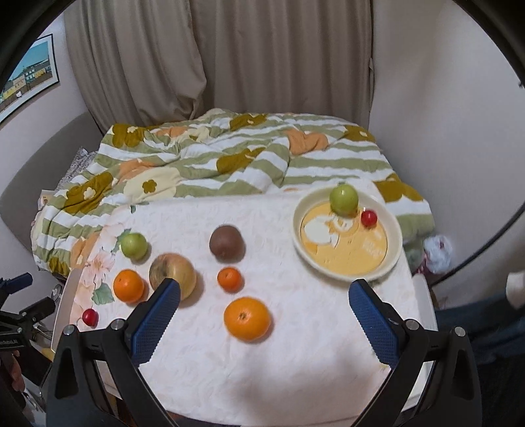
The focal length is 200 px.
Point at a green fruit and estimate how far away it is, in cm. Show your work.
Position in the image: (343, 196)
Edges: (344, 183), (344, 216)
Size in the image = 216 − 183 = 33 px
True size ≈ 5.9 cm
Depth = focal length × true size / size in the image = 200 × 5.9 / 33 = 35.8 cm
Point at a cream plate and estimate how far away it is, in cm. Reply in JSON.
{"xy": [320, 196], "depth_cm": 37.6}
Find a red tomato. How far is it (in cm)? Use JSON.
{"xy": [369, 217], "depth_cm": 32.9}
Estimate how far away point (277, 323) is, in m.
0.255
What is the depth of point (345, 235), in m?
0.334
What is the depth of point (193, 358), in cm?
22.2
